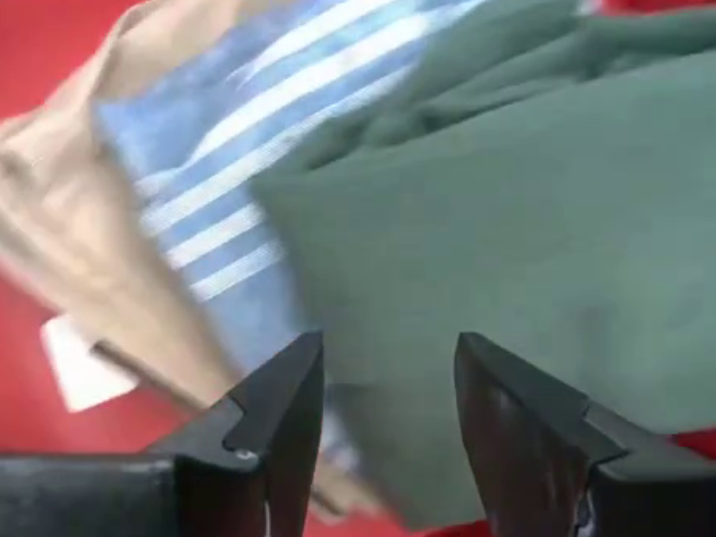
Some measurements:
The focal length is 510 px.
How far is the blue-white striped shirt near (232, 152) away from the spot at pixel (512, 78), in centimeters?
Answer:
~12.1 centimeters.
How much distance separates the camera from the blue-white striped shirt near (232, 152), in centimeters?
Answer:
~20.8 centimeters.
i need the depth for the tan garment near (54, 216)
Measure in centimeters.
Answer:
~21.7 centimeters.
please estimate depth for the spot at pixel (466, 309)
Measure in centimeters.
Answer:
~20.9 centimeters.
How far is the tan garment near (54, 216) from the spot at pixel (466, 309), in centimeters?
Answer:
~18.1 centimeters.
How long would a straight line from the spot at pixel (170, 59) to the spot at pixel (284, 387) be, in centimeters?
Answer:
~21.2 centimeters.
